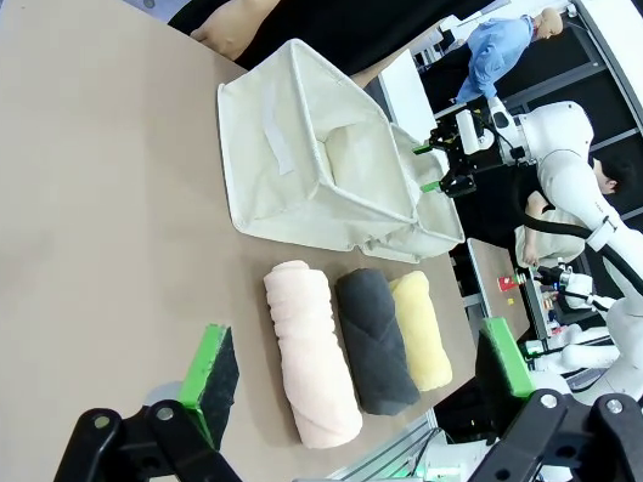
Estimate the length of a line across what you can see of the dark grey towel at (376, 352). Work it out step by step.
True size: about 20.9 cm
Endpoints: (354, 271), (394, 414)
Size in pixels = sqrt((394 - 354)^2 + (414 - 271)^2) = 148 px
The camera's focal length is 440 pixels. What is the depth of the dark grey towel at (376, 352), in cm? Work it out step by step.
Depth = focal length * true size / size in pixels = 440 * 20.9 / 148 = 62.1 cm
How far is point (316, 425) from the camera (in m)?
0.432
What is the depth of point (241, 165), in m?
0.525
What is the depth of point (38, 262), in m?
0.282
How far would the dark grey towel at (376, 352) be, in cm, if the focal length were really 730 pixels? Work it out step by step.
Depth = focal length * true size / size in pixels = 730 * 20.9 / 148 = 103.1 cm
